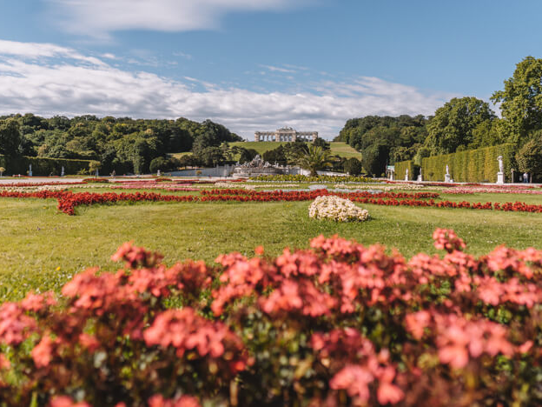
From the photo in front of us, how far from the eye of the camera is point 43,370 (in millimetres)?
1603

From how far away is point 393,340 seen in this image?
2.33 metres

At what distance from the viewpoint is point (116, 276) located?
7.69 feet

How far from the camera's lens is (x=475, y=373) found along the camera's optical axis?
3.98 ft

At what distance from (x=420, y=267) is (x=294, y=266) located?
0.98 metres

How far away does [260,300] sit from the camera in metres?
1.85

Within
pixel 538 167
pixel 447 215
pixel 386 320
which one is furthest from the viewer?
pixel 538 167

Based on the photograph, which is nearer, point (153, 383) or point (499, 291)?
point (153, 383)

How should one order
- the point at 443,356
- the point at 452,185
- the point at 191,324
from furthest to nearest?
the point at 452,185
the point at 191,324
the point at 443,356

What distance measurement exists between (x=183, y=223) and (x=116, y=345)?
6.50 m

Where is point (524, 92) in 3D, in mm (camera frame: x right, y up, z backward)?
(25811, 11275, -35558)

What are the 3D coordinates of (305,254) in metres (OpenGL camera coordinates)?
(0.24, -0.36, -2.49)

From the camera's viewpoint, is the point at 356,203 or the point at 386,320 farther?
the point at 356,203

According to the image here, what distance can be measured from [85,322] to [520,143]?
48.5 meters

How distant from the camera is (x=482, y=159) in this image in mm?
34437

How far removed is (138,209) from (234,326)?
31.3ft

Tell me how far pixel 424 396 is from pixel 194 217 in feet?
26.9

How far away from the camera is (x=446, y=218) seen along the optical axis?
8.80 meters

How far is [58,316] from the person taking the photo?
5.91 feet

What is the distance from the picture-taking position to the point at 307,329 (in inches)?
77.8

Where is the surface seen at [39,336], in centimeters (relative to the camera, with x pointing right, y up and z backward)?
(-128, -74, -203)

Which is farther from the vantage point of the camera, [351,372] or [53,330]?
[53,330]

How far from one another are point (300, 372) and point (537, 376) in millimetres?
1136
